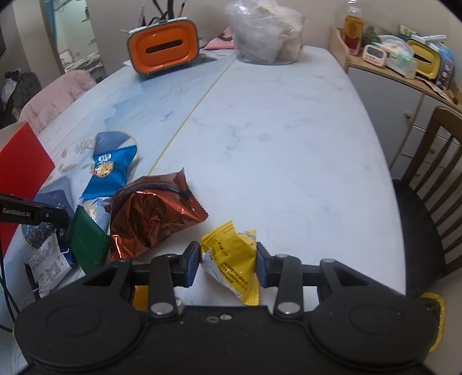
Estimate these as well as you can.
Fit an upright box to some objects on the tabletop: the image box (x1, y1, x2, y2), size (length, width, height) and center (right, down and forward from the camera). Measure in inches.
- brown foil snack packet: [111, 169, 208, 260], [3.3, 2.3, 2.3], [-2.7, 1.1, 7.0] in

